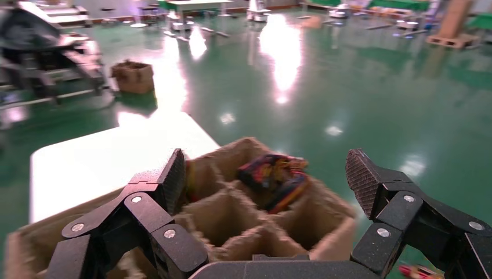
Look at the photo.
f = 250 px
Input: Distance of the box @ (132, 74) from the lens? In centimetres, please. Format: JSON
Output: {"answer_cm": 273.3}
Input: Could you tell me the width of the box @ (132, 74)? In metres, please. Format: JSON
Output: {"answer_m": 0.440}
